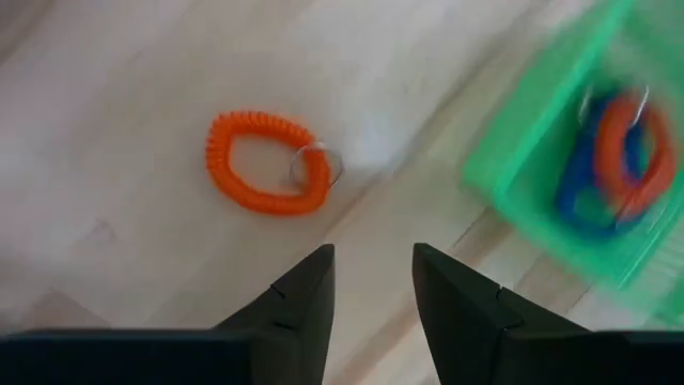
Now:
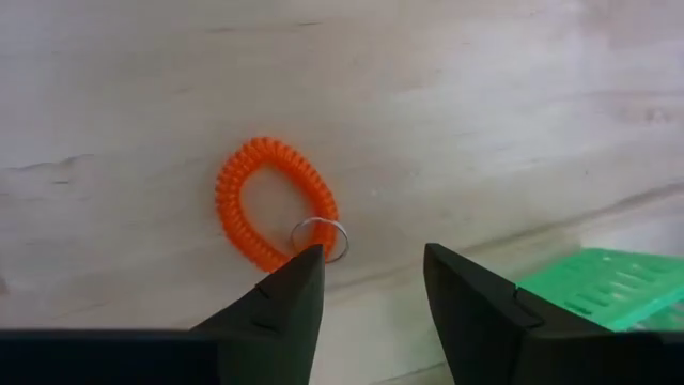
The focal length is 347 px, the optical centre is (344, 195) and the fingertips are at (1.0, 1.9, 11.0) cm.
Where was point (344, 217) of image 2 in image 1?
[328, 137]
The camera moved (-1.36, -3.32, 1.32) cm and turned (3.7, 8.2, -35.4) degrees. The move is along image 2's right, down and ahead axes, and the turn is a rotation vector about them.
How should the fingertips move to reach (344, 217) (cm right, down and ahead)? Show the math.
Match in image 1: (328, 137)
Lens distortion: small
Corrected for the turn = (328, 137) rotated by (-3.7, -8.2, 35.4) degrees = (311, 145)
Disparity in y = 145 - 217 = -72 px
Pixels from centre = 145 - 195 = -50 px
Depth = (focal length · move down - pixels from centre · move ahead) / disparity = (347 · (-3.32) - (-50) · 1.32) / (-72) = (-1152.04 - (-66)) / (-72) = -1086.04 / (-72) = 15.1 cm
Right of the camera = (x - centre x) · depth / focal length = (344 - 344) · 15.1 / 347 = 0.0 cm
Down from the camera = (y - centre y) · depth / focal length = (217 - 195) · 15.1 / 347 = 1.0 cm
From the fingertips = (right, down, depth) - fingertips = (0.0, 1.0, 15.1) - (1.0, 1.9, 11.0) = (-1.0, -0.9, 4.1) cm
Between the fingers? no
